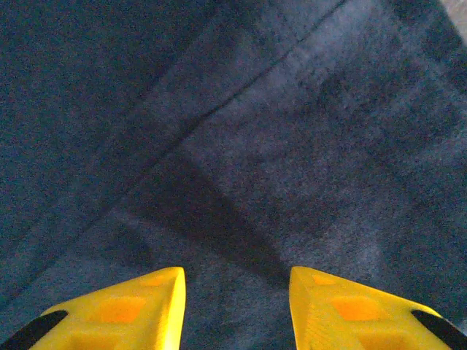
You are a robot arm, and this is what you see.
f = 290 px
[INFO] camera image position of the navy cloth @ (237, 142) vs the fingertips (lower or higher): Higher
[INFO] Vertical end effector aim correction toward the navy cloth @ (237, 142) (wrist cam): Up
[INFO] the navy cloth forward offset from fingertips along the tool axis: 1.3 cm
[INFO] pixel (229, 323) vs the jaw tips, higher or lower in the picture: Lower
